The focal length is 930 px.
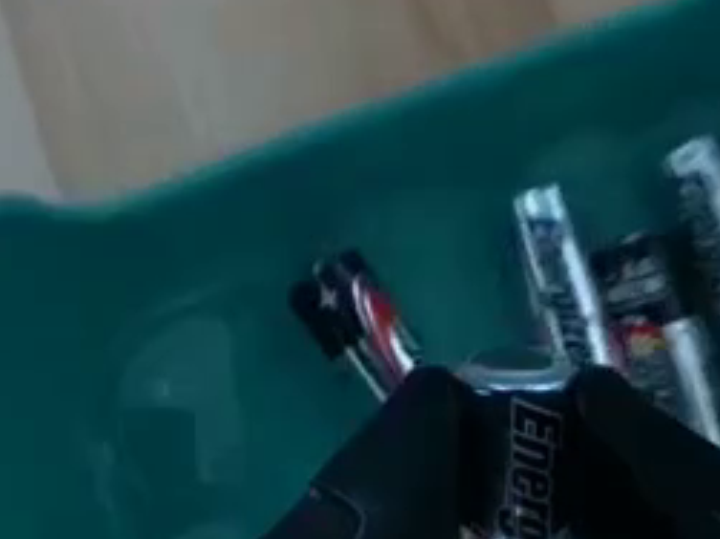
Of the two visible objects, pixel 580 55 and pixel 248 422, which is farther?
pixel 248 422

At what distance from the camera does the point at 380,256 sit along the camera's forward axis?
15.7 centimetres

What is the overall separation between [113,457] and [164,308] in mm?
25

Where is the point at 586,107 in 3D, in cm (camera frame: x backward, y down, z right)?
(-14.5, -2.6, 3.6)

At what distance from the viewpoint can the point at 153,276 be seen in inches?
5.76

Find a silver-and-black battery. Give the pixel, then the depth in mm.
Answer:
(509, 520), 94 mm

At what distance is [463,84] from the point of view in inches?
5.29

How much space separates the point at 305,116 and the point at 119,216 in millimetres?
49

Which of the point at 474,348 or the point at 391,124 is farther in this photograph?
the point at 474,348

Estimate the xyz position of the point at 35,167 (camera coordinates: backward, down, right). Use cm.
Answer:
(-16.1, -1.7, -5.5)

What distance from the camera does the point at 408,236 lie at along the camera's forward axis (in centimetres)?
15.6

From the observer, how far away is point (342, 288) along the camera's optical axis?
14.8 cm

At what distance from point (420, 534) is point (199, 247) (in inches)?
3.43

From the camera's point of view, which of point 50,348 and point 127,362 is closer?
point 50,348

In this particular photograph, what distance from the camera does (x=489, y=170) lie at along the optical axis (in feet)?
0.51

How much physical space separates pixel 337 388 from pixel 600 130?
0.200 feet

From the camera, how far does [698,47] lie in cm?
13.7

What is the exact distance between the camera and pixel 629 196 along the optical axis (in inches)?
6.10
